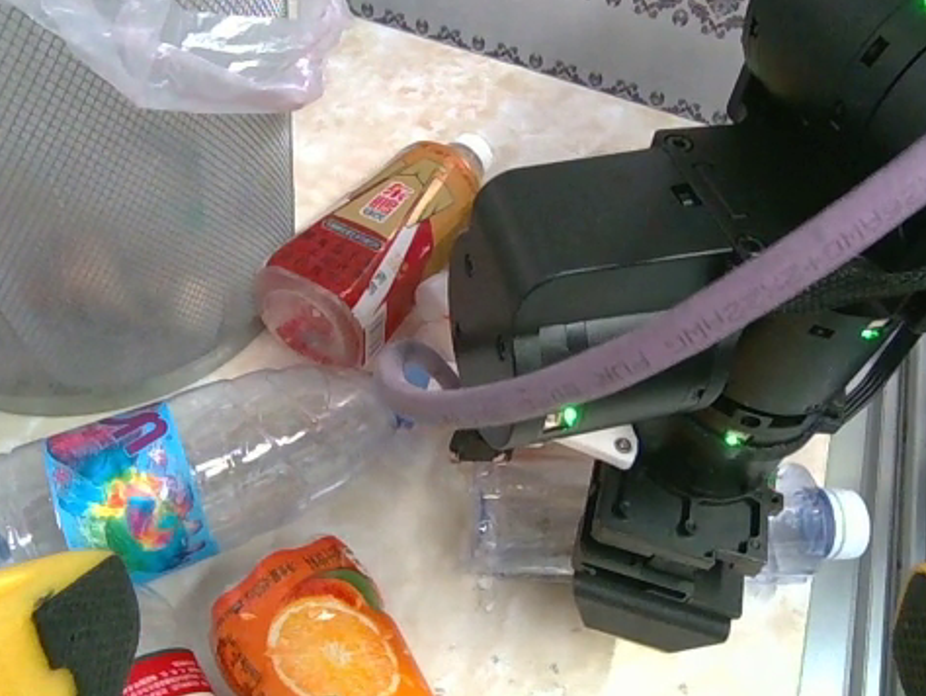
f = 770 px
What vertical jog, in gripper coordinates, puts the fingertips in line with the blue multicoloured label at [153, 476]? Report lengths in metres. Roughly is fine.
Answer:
0.11 m down
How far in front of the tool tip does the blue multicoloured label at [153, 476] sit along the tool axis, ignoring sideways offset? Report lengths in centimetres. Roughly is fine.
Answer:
17 cm
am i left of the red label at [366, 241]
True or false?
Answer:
False
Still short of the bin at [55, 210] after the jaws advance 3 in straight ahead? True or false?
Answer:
True
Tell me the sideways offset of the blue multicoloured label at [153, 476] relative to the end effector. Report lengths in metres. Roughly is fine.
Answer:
0.14 m to the left
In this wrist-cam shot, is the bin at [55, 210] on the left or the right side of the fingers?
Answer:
Left
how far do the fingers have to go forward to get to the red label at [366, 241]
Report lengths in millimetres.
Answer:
303 mm
